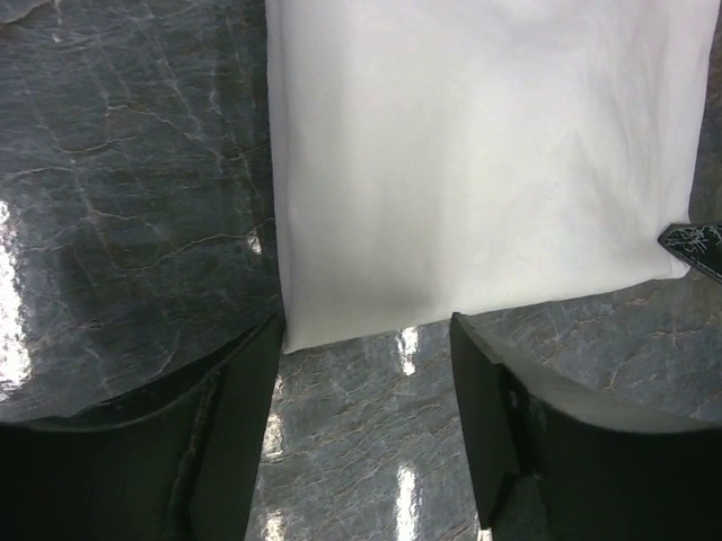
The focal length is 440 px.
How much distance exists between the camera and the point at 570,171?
18.9 cm

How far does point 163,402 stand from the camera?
0.257ft

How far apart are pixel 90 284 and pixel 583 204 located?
0.638ft

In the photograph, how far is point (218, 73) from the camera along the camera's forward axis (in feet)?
0.436

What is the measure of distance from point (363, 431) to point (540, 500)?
112mm

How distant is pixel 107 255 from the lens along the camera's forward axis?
0.126 meters

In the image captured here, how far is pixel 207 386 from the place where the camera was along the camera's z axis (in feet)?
0.289

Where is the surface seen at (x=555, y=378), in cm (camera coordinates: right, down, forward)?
(3.9, 2.2, 9.1)

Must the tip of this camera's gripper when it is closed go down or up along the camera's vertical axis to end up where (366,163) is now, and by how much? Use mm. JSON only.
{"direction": "up", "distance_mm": 54}

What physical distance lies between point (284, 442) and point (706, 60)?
292mm

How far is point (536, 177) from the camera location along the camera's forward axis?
18.0 centimetres

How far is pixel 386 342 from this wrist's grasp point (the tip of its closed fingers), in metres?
0.031

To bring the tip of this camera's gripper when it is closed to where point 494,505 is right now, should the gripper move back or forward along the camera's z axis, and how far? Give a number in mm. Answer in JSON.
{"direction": "back", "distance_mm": 49}

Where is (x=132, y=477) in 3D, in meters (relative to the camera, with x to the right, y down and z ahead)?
(-0.032, 0.028, 0.060)

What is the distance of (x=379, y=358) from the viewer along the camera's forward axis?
177mm

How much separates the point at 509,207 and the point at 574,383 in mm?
102

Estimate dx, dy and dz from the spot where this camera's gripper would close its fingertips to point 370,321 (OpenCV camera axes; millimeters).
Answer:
(3, -1, 10)

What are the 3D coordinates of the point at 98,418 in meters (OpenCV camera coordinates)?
(-0.042, 0.023, 0.068)

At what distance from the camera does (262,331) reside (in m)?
0.131

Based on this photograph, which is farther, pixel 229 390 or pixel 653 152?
pixel 653 152

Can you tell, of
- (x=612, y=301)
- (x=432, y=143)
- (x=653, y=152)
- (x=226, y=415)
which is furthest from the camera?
(x=612, y=301)

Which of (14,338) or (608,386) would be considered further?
(608,386)

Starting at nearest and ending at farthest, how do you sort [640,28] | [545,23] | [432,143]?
[432,143], [545,23], [640,28]

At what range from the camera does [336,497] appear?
0.579ft

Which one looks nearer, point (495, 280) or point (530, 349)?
point (495, 280)

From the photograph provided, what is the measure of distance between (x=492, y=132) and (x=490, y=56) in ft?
0.088

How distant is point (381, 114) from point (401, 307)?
67mm
